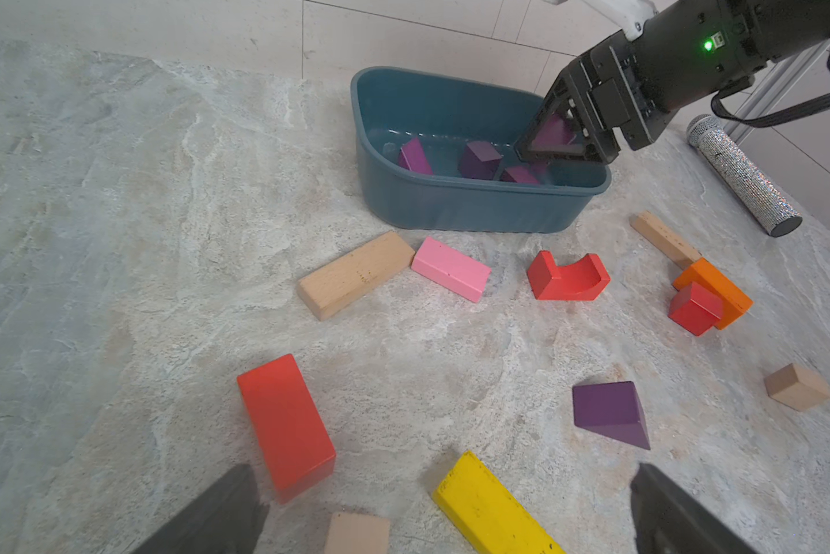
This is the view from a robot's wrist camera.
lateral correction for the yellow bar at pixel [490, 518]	right
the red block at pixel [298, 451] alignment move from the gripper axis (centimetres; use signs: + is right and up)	[-7.8, -8.7]
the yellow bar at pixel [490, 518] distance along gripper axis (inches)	2.4
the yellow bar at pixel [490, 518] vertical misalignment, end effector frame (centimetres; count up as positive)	-13.0
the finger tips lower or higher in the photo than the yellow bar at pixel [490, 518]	higher
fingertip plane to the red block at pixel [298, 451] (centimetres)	6.9
